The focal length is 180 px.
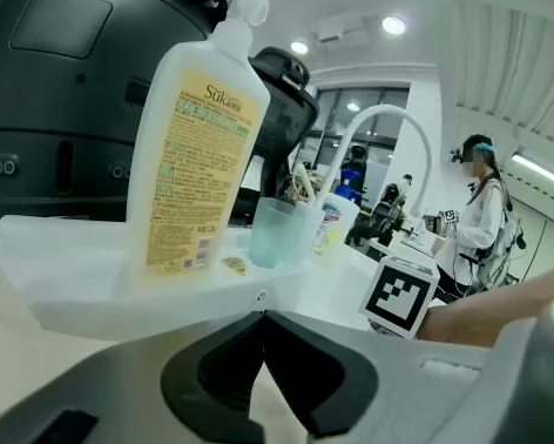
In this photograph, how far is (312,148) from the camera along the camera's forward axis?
18.385 ft

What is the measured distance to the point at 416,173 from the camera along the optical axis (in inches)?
131.29

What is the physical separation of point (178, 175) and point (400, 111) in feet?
1.23

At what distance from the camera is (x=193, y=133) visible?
4.34 inches

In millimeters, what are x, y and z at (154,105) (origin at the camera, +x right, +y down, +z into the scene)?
(-79, -77, 88)

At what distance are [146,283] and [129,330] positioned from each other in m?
0.05

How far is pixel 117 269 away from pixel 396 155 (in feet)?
15.92

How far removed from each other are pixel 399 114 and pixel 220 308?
436 mm

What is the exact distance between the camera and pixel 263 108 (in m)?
0.14

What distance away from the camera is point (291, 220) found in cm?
26.5

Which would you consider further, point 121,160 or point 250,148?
point 121,160

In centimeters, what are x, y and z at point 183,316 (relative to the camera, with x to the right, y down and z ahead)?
(-10.1, 10.4, 16.6)

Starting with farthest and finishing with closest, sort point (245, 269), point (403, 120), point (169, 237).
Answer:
point (403, 120), point (245, 269), point (169, 237)

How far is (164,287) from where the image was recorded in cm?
15.4

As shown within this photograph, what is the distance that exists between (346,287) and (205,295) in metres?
0.36

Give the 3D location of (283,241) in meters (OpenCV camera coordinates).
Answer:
(0.010, 0.031, 0.279)

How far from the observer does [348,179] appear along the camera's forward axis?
0.34 meters

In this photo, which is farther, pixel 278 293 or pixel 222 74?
pixel 278 293

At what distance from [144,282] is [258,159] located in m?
0.72

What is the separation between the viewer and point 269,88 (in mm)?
643

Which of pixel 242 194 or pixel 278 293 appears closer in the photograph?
pixel 278 293

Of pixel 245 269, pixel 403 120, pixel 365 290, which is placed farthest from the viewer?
pixel 403 120

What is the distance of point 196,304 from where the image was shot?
180 millimetres
